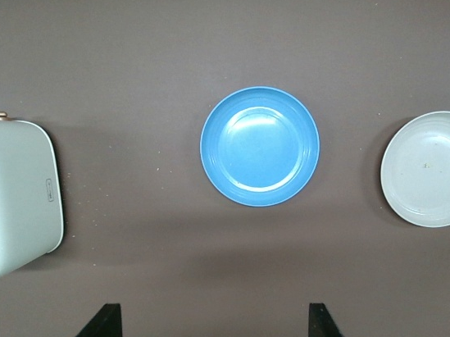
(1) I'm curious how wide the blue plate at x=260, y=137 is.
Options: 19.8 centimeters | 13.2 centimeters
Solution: 19.8 centimeters
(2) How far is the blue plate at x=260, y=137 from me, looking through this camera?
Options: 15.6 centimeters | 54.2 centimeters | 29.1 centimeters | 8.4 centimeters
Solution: 54.2 centimeters
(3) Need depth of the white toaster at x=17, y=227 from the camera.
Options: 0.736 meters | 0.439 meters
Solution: 0.439 meters
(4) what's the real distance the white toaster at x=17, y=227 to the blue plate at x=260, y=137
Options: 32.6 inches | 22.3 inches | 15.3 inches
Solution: 15.3 inches
